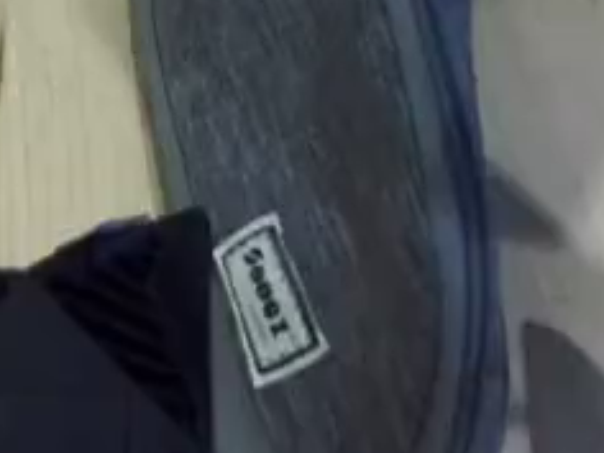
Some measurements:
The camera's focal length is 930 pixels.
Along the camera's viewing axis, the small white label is 21.4 cm out.
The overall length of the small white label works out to 3.8 cm.
